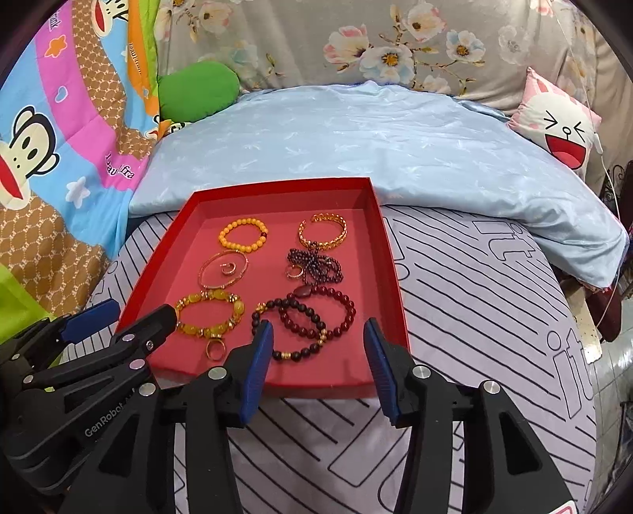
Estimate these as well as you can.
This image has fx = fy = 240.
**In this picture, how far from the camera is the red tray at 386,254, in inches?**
8.1 in

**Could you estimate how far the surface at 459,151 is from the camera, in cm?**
38.5 cm

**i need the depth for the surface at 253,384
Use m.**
0.078 m

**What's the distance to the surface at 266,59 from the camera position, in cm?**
70.5 cm

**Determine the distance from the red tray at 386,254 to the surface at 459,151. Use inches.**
14.0 in

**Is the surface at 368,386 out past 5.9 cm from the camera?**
yes

